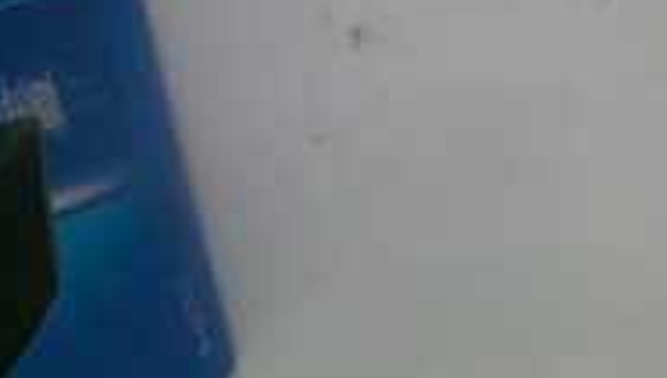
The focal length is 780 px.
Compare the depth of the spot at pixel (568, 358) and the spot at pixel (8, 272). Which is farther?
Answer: spot at pixel (568, 358)
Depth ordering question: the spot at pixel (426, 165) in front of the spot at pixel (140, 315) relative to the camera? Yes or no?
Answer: No
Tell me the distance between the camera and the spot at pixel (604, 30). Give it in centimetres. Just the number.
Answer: 27.6
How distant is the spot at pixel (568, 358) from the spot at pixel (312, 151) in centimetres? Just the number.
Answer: 12.8
